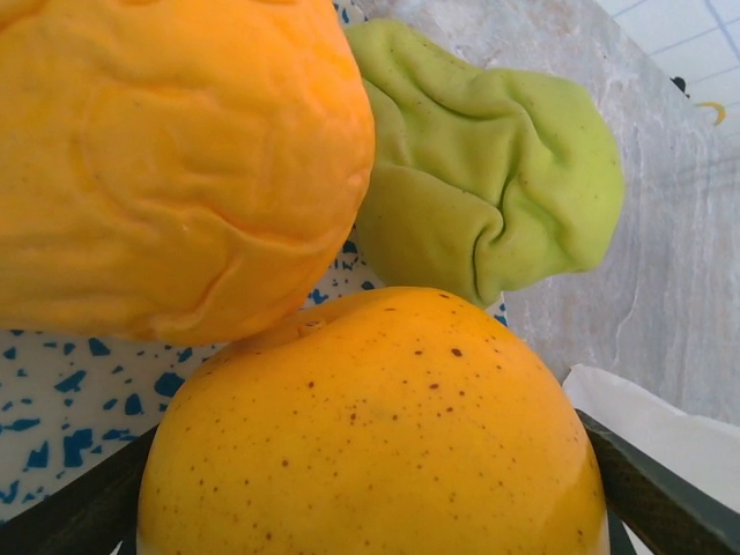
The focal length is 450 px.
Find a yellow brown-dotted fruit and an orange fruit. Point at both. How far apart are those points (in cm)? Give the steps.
Yellow brown-dotted fruit: pixel (382, 428), depth ≈ 6.1 cm
Orange fruit: pixel (174, 162), depth ≈ 4.8 cm
Difference across the image ≈ 4.0 cm
Depth difference = 6.1 - 4.8 = 1.3 cm
Total distance = √(difference across the image² + depth difference²) = √(4.0² + 1.3²) = 4.2 cm
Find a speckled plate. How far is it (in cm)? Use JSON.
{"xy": [69, 393], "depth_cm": 9.0}
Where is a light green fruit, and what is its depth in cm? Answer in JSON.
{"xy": [486, 174], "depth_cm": 9.7}
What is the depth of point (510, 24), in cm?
21.9
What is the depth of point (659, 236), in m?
0.317
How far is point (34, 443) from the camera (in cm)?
8.6
